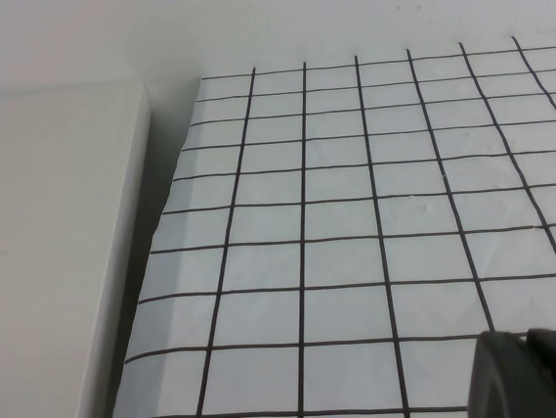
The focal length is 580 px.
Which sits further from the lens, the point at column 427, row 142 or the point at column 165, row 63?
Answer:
The point at column 165, row 63.
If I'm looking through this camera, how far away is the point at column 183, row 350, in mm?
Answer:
310 mm.
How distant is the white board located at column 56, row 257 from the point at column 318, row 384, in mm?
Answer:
203 mm.
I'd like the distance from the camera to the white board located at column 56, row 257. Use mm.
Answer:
390 mm.
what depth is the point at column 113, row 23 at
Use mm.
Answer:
544 mm.
